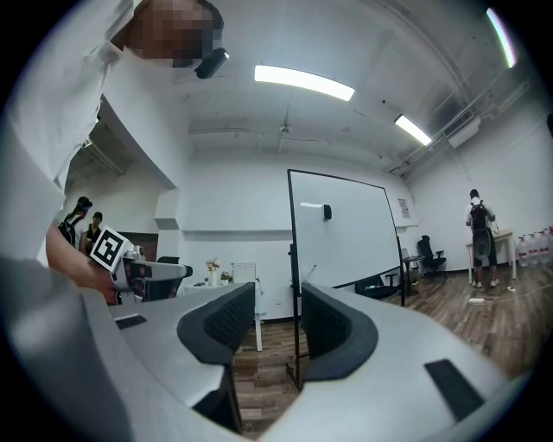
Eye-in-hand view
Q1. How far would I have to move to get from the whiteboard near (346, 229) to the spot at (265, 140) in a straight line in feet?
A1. 7.3 ft

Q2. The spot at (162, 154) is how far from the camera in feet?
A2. 4.5 ft

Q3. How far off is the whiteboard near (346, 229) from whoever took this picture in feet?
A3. 3.2 ft

